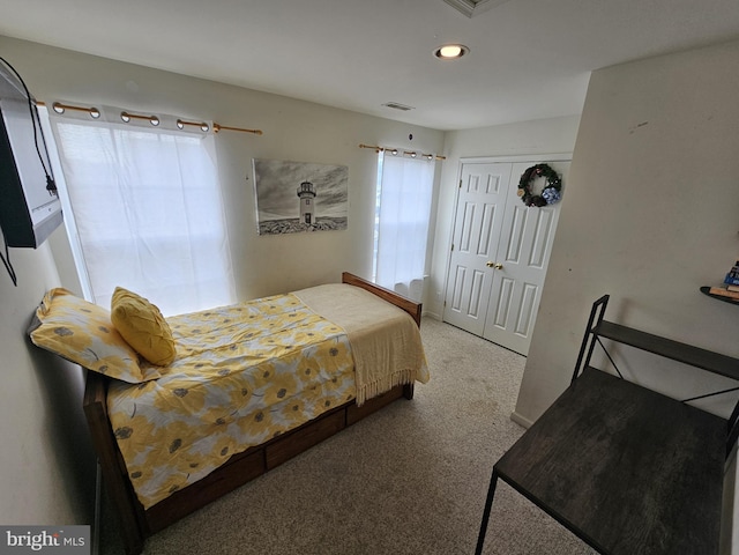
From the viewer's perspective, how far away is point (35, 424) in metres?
1.03

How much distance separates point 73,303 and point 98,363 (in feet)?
1.53

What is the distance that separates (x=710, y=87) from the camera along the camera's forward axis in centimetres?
130

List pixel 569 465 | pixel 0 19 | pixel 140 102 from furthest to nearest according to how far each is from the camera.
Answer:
pixel 140 102 → pixel 0 19 → pixel 569 465

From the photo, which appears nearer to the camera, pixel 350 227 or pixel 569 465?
pixel 569 465

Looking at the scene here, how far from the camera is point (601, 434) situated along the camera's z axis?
123cm

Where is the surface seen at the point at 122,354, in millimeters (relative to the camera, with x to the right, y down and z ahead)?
(-1143, 356, 1359)

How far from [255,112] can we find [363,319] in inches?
72.5

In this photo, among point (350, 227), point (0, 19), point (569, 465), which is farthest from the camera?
point (350, 227)

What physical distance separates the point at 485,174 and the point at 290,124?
2.11 meters

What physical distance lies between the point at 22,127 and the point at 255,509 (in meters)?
1.91

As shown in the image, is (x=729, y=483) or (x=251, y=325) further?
(x=251, y=325)

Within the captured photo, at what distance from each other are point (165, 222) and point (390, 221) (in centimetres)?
216

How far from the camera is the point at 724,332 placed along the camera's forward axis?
1382mm

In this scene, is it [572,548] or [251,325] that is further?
[251,325]

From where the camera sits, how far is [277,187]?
2.55m

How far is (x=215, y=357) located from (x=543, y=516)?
1.99 metres

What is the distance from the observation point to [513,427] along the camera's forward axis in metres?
2.21

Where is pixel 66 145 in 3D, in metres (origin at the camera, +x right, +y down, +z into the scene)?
(-1.77, -0.77, 1.71)

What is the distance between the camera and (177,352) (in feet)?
5.49

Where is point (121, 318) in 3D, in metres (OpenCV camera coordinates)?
(-1.20, 0.20, 1.43)

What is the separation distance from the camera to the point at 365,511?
1.58 meters

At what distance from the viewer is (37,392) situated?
1.13 meters
